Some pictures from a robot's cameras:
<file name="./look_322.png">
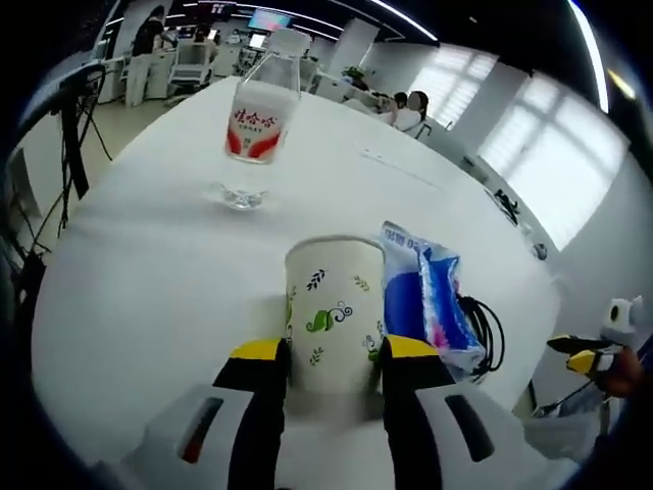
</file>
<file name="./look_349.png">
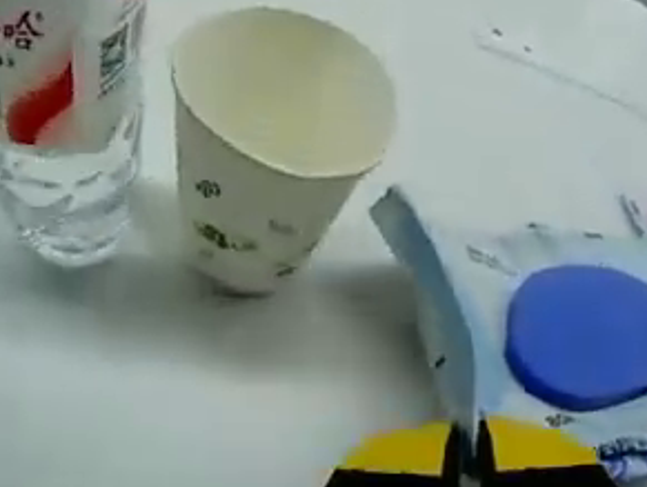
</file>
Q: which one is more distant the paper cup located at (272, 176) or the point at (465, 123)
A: The point at (465, 123).
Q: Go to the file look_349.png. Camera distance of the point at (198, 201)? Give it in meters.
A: 0.136 m.
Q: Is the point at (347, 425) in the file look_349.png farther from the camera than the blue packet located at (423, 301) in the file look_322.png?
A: No.
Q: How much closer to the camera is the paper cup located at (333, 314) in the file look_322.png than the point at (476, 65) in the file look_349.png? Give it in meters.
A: 0.234 m.
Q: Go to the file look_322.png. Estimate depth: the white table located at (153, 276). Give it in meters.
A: 0.126 m.
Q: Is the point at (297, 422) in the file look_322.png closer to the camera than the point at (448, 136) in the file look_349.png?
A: Yes.
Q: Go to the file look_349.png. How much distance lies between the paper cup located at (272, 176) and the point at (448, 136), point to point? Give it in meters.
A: 0.185 m.
